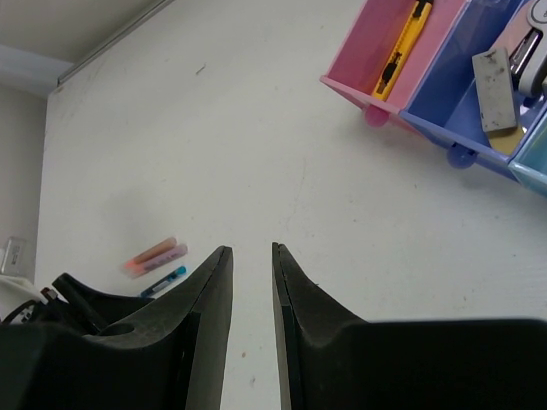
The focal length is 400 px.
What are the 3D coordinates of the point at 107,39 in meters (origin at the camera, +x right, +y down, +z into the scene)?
(-0.299, -0.298, 0.698)

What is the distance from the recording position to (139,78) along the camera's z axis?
60.6cm

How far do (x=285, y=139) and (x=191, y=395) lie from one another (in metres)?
0.35

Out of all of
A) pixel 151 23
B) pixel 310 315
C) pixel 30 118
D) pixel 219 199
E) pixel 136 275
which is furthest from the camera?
pixel 30 118

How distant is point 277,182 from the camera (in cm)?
41.2

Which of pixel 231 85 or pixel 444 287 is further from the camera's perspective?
pixel 231 85

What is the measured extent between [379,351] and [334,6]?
42.6 cm

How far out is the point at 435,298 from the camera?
304mm

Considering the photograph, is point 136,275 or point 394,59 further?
point 136,275

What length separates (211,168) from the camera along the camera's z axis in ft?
1.56

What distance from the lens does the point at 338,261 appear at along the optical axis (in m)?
0.36

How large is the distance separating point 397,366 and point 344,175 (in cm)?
34.1

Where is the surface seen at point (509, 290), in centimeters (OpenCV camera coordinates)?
(16.4, 5.9, 27.6)

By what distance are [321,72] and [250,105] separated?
0.09m

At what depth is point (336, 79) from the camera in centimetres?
31.3

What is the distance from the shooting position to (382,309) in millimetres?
328

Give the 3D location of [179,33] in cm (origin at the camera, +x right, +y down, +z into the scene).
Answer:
(-13.4, -24.5, 55.7)

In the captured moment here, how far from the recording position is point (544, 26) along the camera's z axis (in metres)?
0.26

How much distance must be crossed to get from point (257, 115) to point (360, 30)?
16.7 centimetres

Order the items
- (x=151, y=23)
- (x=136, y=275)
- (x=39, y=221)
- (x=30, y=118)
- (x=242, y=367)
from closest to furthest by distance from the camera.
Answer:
(x=242, y=367)
(x=136, y=275)
(x=151, y=23)
(x=39, y=221)
(x=30, y=118)

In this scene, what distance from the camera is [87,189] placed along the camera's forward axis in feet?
2.16

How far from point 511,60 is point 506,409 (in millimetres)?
303
